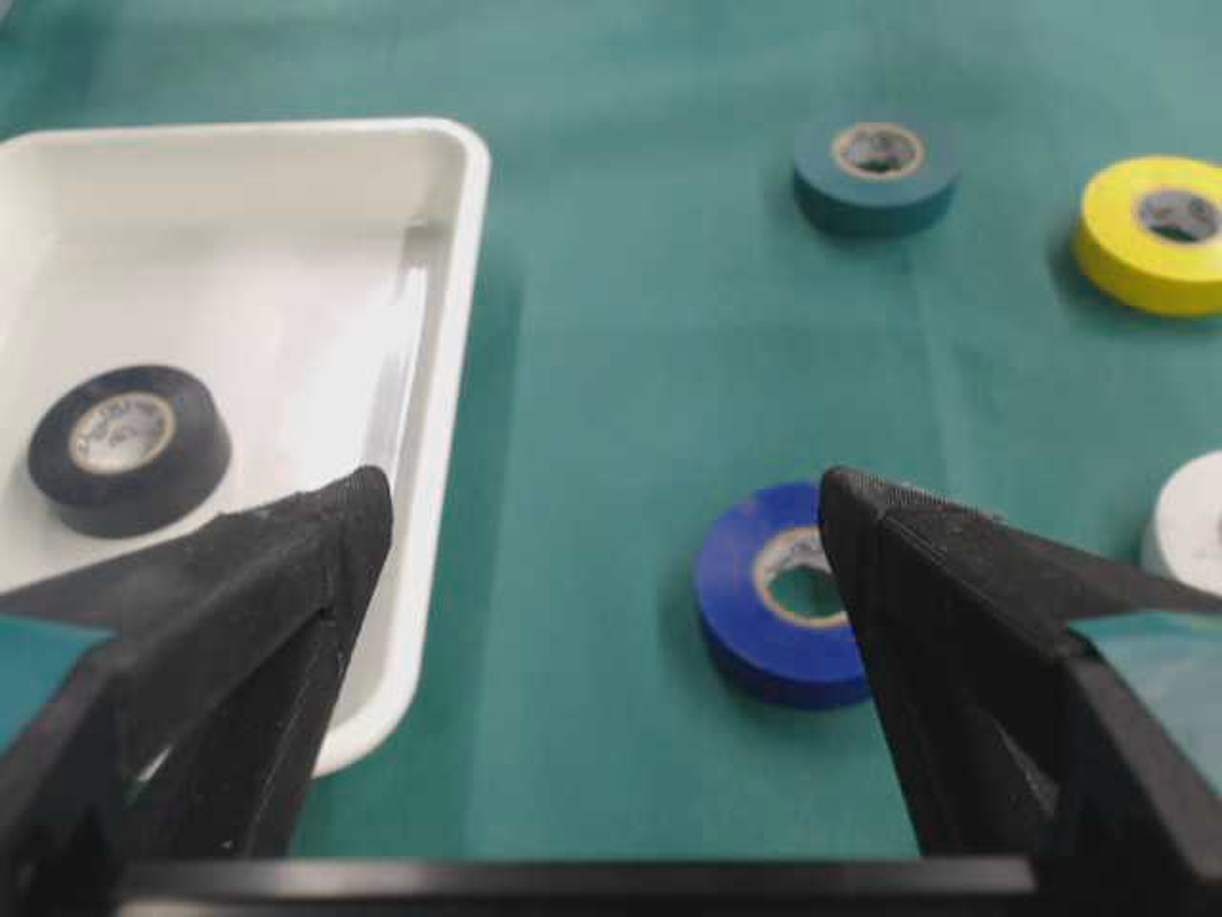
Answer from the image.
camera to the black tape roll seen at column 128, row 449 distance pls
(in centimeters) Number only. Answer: 44.0
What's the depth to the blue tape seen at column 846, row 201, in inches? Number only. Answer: 19.8
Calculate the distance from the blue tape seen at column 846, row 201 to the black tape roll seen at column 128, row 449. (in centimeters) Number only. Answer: 29.9
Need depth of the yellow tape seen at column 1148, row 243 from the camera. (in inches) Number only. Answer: 18.7
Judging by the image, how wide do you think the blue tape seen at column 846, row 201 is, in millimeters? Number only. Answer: 67
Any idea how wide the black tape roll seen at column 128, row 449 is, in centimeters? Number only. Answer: 6.5
